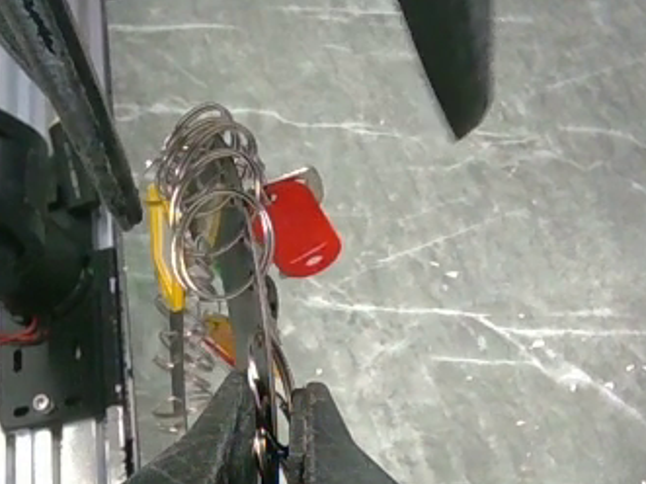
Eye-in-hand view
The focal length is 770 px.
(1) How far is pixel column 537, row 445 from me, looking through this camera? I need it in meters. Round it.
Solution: 0.42 m
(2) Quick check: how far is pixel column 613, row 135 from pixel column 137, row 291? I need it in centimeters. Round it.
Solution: 33 cm
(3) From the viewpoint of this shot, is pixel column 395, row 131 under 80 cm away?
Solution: Yes
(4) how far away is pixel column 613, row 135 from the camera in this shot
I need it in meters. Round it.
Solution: 0.51 m
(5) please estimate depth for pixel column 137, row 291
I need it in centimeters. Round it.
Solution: 51 cm
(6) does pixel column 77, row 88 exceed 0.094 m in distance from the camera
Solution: Yes
